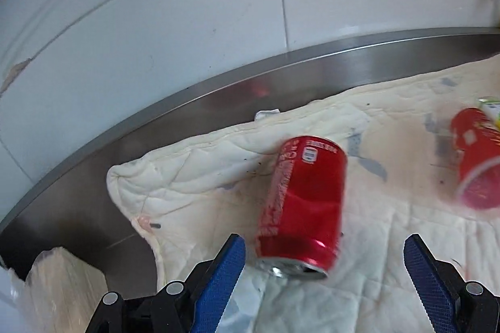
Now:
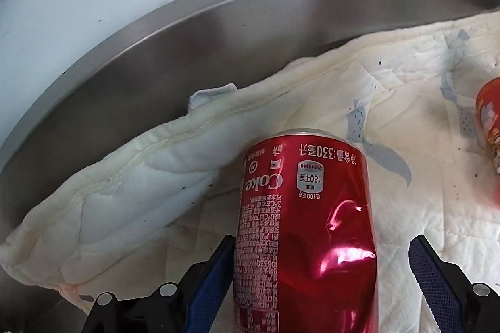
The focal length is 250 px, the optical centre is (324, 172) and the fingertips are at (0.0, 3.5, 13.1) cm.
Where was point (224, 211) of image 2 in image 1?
[263, 185]
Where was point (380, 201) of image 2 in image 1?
[363, 190]
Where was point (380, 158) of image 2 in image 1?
[366, 165]
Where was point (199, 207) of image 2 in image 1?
[250, 179]
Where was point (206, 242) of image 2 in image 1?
[249, 200]
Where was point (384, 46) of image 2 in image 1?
[373, 93]
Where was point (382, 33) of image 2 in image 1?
[373, 84]
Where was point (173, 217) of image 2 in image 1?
[235, 178]
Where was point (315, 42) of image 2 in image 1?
[326, 90]
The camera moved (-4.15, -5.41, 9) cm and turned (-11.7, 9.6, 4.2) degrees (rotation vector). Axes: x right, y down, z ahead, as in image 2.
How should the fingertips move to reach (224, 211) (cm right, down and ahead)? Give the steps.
Match in image 1: (263, 185)
Lens distortion: small
With the camera's turn undone = (263, 185) rotated by (11.7, -9.6, -4.2) degrees = (215, 139)
Disparity in y = 139 - 211 = -72 px
Pixels from centre = 139 - 172 = -33 px
Depth = (focal length · move down - pixels from centre · move ahead) / disparity = (250 · (-5.41) - (-33) · 9) / (-72) = (-1352.5 - (-297)) / (-72) = -1055.5 / (-72) = 14.7 cm
Right of the camera ≈ -6.3 cm
Down from the camera ≈ 2.4 cm
From the fingertips = (right, down, depth) - fingertips = (-6.3, 2.4, 14.7) - (0.0, 3.5, 13.1) = (-6.3, -1.1, 1.6) cm
Between the fingers? no
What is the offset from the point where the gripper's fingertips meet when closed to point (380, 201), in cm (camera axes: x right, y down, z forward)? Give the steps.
Match in image 1: (363, 190)
Lens distortion: small
With the camera's turn undone = (363, 190) rotated by (11.7, -9.6, -4.2) degrees = (320, 137)
Disparity in y = 137 - 201 = -64 px
Pixels from centre = 137 - 172 = -35 px
Depth = (focal length · move down - pixels from centre · move ahead) / disparity = (250 · (-5.41) - (-35) · 9) / (-64) = (-1352.5 - (-315)) / (-64) = -1037.5 / (-64) = 16.2 cm
Right of the camera = (x - centre x) · depth / focal length = (380 - 324) · 16.2 / 250 = 3.6 cm
Down from the camera = (y - centre y) · depth / focal length = (201 - 172) · 16.2 / 250 = 1.9 cm
From the fingertips = (right, down, depth) - fingertips = (3.6, 1.9, 16.2) - (0.0, 3.5, 13.1) = (3.6, -1.6, 3.1) cm
Between the fingers? no
